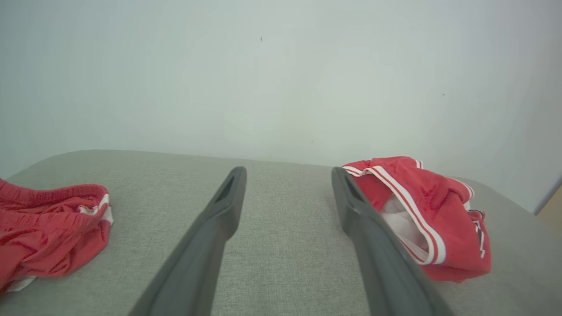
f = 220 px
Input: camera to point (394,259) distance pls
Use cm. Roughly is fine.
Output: about 6 cm
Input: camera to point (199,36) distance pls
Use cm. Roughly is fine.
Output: about 49 cm
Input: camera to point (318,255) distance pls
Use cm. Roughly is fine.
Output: about 25 cm
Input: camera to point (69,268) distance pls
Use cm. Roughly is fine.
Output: about 18 cm
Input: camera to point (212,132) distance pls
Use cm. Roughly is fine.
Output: about 60 cm
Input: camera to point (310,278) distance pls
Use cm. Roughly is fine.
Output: about 23 cm
